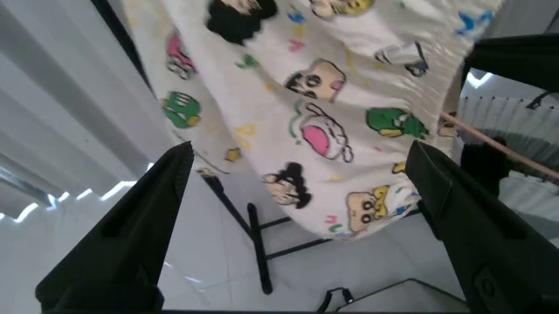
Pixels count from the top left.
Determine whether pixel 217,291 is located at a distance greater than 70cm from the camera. yes
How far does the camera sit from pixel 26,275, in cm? 133.9cm
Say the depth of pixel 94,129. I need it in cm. 114.8cm
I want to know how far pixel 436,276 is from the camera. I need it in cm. 105.6cm
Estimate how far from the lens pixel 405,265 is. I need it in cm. 109.7cm
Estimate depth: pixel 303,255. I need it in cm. 118.7cm
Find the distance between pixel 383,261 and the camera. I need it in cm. 112.2cm
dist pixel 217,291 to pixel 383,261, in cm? 68.2cm
